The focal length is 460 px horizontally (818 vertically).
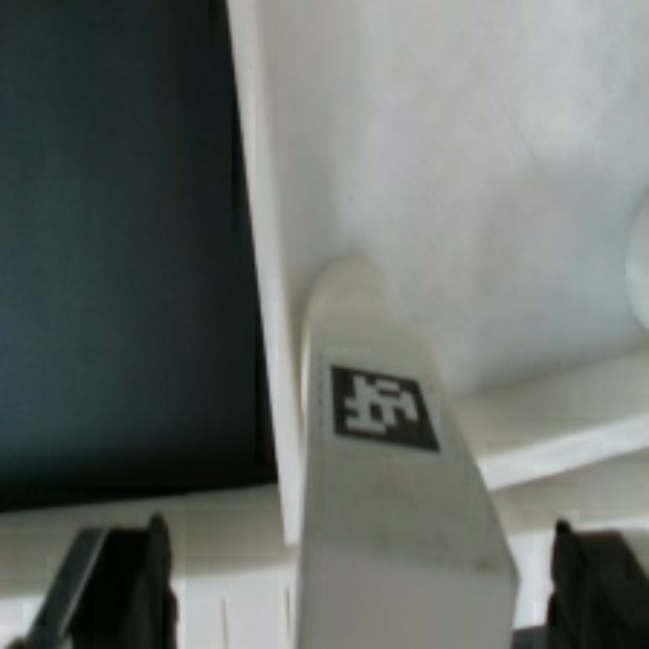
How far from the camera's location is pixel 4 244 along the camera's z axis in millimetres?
148

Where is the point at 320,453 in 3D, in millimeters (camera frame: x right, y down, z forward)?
(-2, 13, 80)

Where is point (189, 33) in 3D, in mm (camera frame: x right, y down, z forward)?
(-43, -50, 142)

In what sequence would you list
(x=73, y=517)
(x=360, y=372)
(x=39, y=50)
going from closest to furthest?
1. (x=360, y=372)
2. (x=39, y=50)
3. (x=73, y=517)

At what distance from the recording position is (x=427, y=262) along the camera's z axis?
0.156 metres

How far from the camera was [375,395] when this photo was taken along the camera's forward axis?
0.315 ft

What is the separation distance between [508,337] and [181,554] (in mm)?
118

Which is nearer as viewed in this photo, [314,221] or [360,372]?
[360,372]

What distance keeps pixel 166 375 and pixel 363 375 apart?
0.282ft

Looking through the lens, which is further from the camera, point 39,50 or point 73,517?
point 73,517

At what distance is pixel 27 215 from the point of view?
0.147 metres

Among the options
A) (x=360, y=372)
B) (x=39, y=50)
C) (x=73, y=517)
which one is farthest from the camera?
(x=73, y=517)

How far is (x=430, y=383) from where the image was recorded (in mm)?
103

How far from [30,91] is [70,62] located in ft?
0.046

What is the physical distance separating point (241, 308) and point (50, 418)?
0.228 feet

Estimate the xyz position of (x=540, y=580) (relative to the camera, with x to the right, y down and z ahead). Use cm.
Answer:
(6.8, 4.7, 14.8)

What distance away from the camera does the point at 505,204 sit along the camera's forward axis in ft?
0.506

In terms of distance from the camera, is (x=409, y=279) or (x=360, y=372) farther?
(x=409, y=279)

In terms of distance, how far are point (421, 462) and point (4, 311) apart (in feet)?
0.470

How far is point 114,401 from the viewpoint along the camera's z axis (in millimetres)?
159

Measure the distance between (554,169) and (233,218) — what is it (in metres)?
0.108

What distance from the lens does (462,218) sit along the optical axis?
0.506 ft

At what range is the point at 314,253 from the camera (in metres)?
0.153
